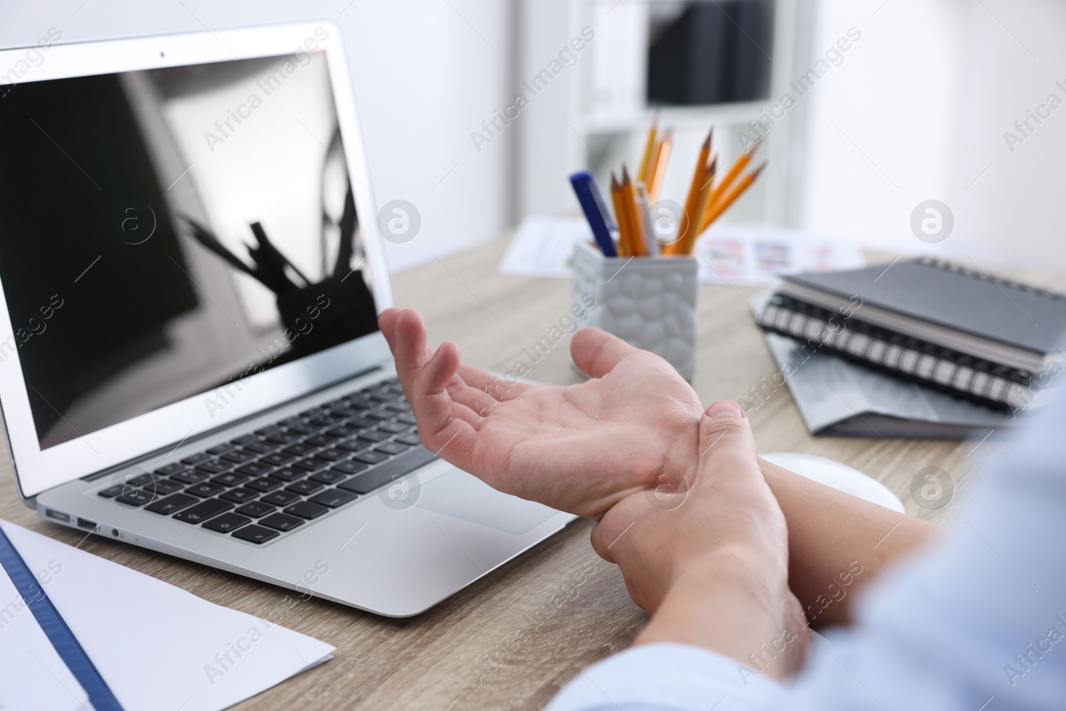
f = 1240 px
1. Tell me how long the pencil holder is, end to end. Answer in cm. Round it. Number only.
11
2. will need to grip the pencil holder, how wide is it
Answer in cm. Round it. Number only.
7
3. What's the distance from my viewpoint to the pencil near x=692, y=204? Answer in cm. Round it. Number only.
90
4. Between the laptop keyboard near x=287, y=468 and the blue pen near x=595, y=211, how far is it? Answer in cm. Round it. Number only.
30
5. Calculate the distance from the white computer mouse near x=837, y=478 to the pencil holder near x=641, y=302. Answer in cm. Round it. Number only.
24
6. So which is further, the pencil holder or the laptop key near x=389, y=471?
pencil holder
